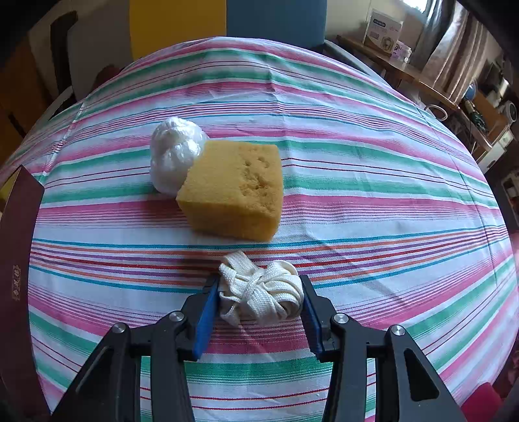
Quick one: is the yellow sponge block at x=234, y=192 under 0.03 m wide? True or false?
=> False
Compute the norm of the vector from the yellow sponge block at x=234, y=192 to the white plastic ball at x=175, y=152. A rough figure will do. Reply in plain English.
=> The straight-line distance between the yellow sponge block at x=234, y=192 and the white plastic ball at x=175, y=152 is 0.06 m.
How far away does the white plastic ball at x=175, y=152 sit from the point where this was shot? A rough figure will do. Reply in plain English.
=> Looking through the camera, the white plastic ball at x=175, y=152 is about 0.13 m away.
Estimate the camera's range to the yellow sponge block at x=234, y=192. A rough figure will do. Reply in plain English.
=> Measured from the camera, the yellow sponge block at x=234, y=192 is 0.11 m away.
